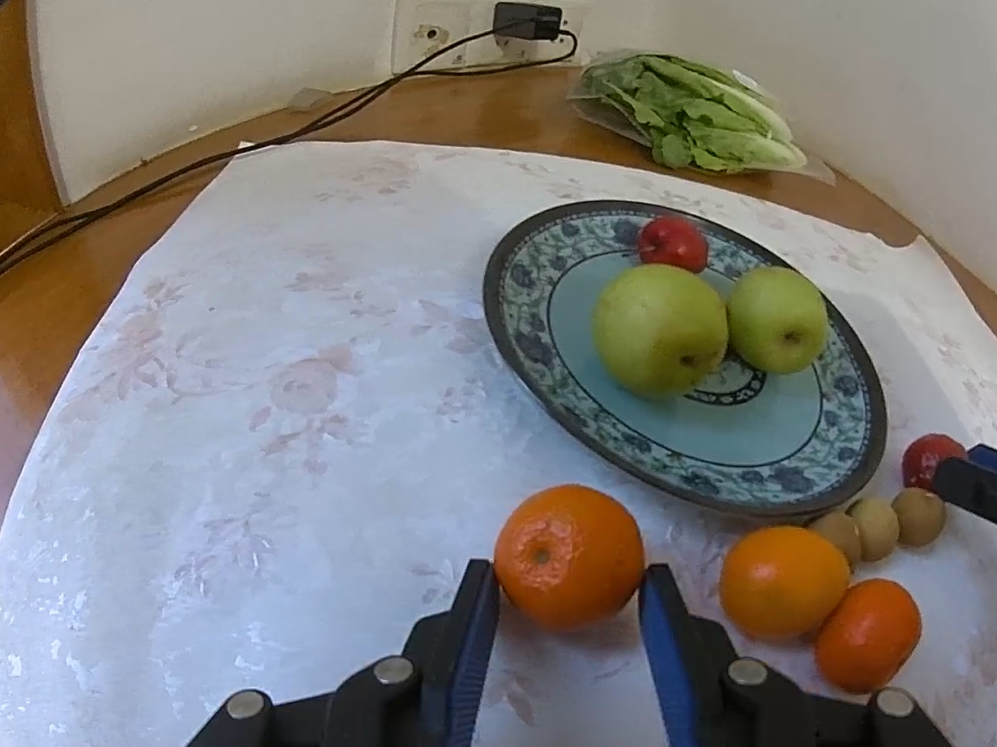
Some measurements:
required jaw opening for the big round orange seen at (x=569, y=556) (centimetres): 3.4
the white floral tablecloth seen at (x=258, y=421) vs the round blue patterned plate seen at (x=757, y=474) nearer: white floral tablecloth
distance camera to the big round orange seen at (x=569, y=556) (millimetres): 107
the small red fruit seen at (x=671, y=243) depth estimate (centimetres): 20.1
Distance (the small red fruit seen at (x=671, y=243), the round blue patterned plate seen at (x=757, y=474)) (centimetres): 10.7
